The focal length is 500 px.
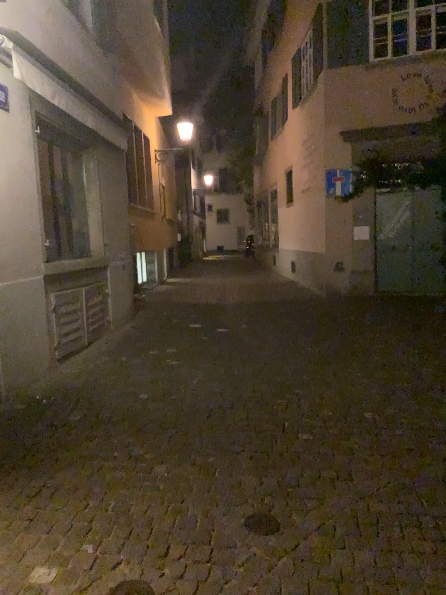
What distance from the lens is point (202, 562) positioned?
7.32 feet

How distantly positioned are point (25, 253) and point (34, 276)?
0.23m

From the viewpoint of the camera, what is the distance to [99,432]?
11.8 feet

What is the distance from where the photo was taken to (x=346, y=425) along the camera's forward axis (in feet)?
12.4

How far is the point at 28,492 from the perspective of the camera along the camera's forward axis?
2764 mm

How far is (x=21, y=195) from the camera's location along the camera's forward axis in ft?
15.1

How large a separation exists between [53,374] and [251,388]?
1.98 meters

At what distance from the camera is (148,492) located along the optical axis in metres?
2.79

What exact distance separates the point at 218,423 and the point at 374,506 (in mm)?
1402

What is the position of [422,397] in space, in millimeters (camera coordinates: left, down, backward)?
(-1741, 923, -4312)

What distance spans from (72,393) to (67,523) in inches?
79.7

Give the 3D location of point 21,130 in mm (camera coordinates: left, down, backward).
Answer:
(1874, -1497, -4633)

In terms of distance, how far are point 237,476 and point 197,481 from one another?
0.24 metres

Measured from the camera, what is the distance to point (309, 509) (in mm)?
2666

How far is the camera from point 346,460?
322 centimetres

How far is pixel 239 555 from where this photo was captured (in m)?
2.29

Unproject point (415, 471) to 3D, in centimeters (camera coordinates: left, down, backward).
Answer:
(-120, 112, -308)
